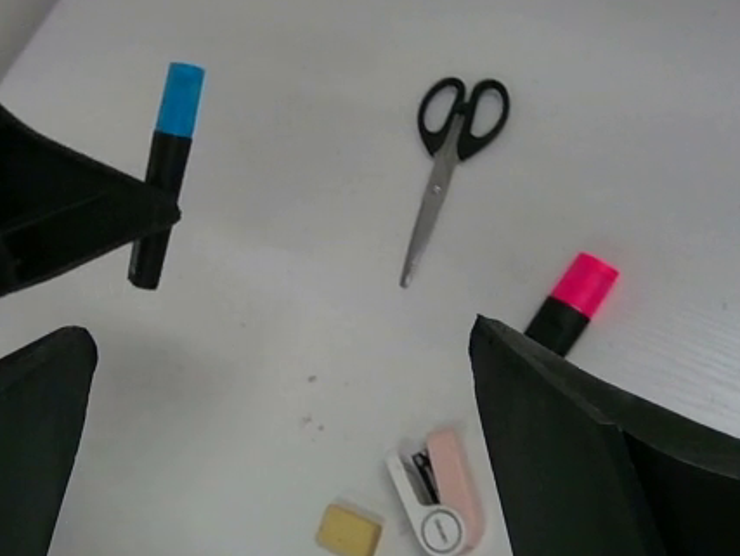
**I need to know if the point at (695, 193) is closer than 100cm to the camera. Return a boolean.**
true

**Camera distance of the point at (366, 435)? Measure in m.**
around 0.423m

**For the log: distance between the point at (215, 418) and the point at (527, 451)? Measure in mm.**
around 376mm

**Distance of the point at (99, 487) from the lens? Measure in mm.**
around 473mm

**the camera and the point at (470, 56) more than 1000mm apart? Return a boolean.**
false

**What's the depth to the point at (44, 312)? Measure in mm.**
around 557mm

